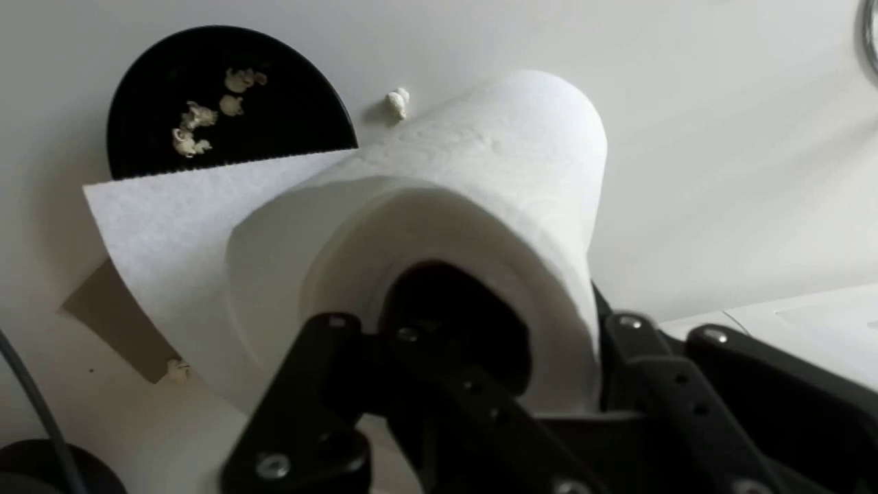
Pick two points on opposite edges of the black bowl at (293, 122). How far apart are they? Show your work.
Physical size: about 15.5 cm
Edge pixels: (110, 110), (326, 80)
Size in pixels = sqrt((326 - 110)^2 + (110 - 80)^2) = 218 px
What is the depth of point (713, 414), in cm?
8.7
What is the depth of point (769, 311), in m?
0.399
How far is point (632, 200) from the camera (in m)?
0.414
